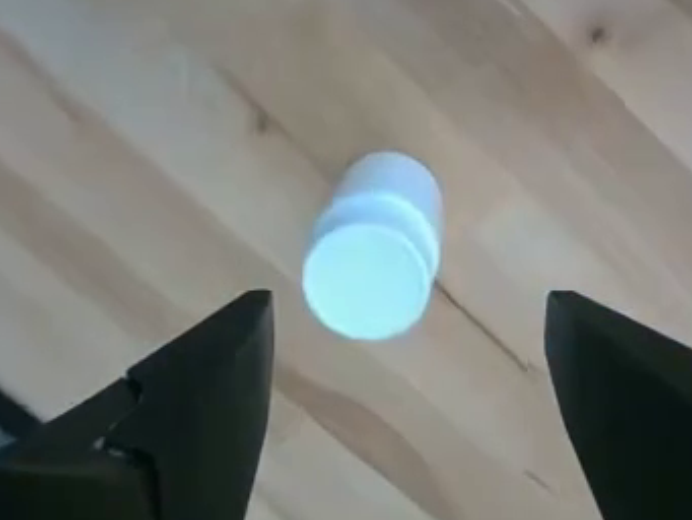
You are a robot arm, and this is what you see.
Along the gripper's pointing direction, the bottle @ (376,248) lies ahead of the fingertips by 64 millimeters.
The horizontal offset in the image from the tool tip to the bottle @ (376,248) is 7 millimeters to the left.
